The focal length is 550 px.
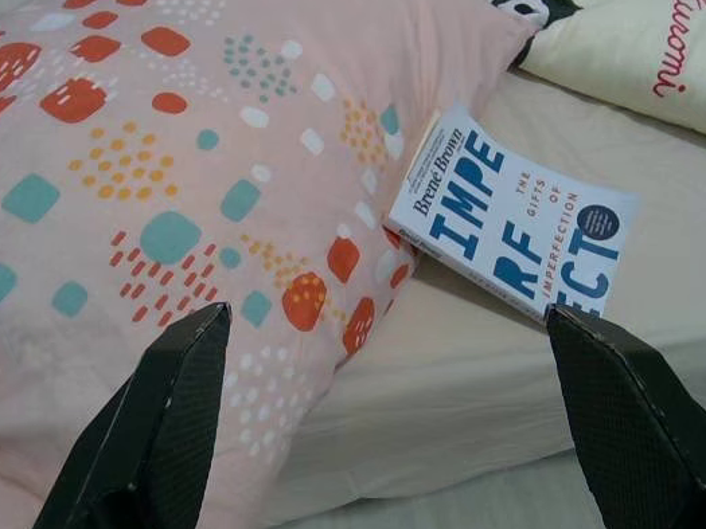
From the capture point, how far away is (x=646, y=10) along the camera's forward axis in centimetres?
60.6

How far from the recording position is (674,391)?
8.0 centimetres

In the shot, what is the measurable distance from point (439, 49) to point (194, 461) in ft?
1.621

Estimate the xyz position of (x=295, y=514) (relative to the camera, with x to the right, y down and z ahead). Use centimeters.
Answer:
(-5.8, 25.4, 55.5)

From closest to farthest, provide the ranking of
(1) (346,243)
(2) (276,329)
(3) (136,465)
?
(3) (136,465)
(2) (276,329)
(1) (346,243)

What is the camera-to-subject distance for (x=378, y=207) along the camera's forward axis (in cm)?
41.1

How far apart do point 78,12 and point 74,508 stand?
41.3 cm

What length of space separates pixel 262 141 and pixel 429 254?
0.160 meters

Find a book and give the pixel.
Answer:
[513,220]

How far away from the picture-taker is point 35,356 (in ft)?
0.894

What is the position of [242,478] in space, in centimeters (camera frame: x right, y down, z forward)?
(-6.2, 12.1, 30.9)

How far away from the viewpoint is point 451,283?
46.2 centimetres

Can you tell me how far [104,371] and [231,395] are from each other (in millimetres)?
67

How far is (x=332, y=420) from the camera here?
1.385ft

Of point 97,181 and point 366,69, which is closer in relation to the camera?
point 97,181

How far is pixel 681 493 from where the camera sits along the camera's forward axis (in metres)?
0.069

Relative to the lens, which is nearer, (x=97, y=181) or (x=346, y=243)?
(x=97, y=181)

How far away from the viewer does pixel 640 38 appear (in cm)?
59.3
